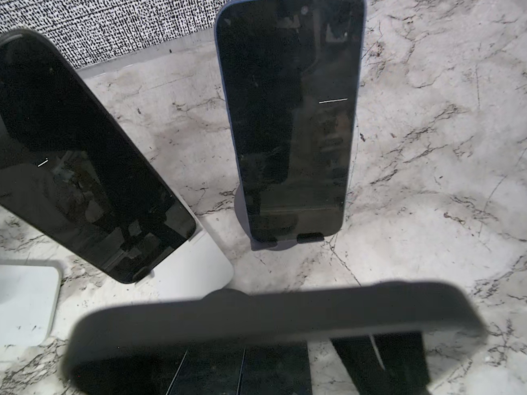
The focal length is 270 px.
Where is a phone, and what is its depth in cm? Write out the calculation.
Location: (7, 121)
Opposite edges: (3, 206), (111, 116)
Apparent size = √((111 - 3)² + (206 - 116)²) = 141 px
Real size ≈ 7.1 cm
Distance from the camera = focal length × real size / apparent size = 270 × 7.1 / 141 = 13.6 cm
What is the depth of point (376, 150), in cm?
27.5
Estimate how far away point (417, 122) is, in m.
0.280
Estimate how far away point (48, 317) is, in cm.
24.8
